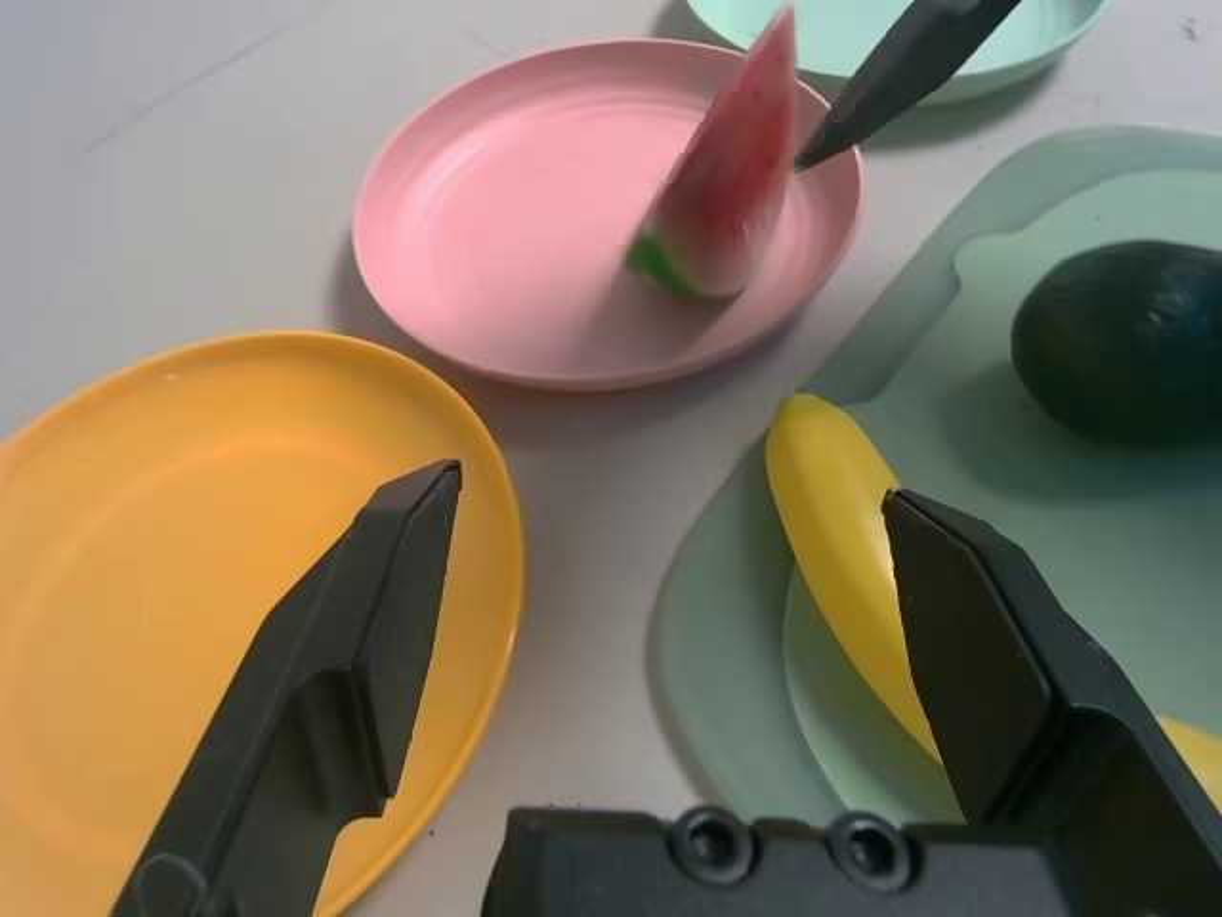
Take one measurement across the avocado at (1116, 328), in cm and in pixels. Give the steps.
Physical size ≈ 5.7 cm
Opposite edges: (1116, 245), (1116, 442)
Size in the image = 442 − 245 = 197 px
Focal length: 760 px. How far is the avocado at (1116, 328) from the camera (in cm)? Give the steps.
Distance from the camera = focal length × physical size ÷ size in the image = 760 × 5.7 ÷ 197 = 22.0 cm
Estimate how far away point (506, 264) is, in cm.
30.5
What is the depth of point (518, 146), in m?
0.337
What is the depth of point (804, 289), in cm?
26.0
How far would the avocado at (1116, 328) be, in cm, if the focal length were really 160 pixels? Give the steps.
Distance from the camera = focal length × physical size ÷ size in the image = 160 × 5.7 ÷ 197 = 4.6 cm
